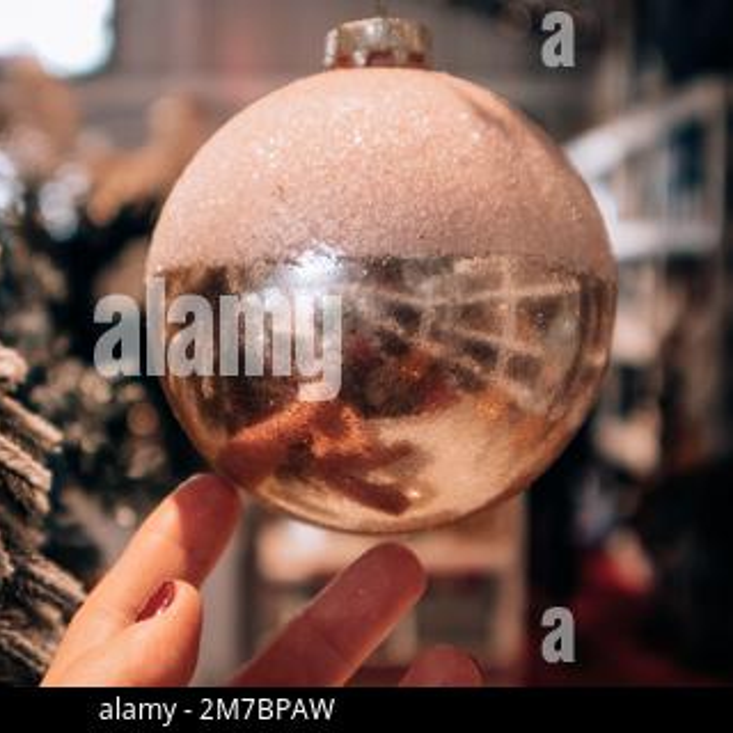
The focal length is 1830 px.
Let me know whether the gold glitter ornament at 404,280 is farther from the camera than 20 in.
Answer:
Nope
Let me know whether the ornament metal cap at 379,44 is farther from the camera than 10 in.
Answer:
Yep
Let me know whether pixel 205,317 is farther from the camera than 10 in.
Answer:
Yep
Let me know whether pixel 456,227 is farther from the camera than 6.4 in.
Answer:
Yep
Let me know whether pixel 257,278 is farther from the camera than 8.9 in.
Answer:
Yep
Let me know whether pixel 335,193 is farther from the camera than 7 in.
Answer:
Yep
